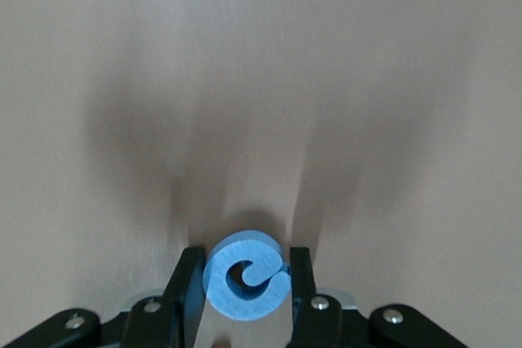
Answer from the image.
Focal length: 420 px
How wide does the hand have to open to take the blue round letter at (245, 274), in centimeters? No need to be exact. Tell me briefly.
Something like 3 centimetres.
Tell me the distance from the camera to the blue round letter at (245, 274). Use centimeters. No need to be exact. Tell me briefly.
It's 15 centimetres away.
